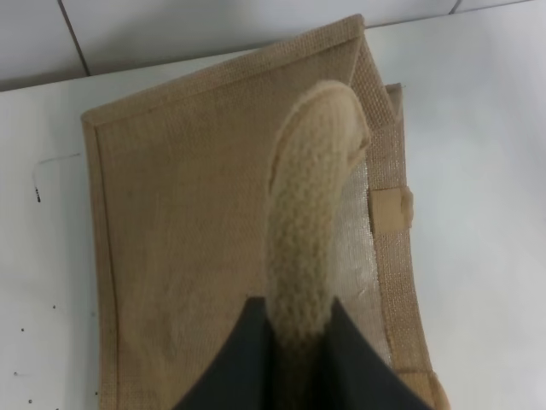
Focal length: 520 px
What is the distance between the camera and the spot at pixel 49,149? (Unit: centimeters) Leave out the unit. 42.6
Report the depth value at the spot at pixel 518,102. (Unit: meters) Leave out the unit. 0.459
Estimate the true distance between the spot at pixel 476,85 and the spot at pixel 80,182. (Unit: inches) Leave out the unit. 13.6
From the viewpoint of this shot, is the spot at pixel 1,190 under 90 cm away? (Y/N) Y
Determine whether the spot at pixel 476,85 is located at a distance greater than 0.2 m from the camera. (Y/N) Y
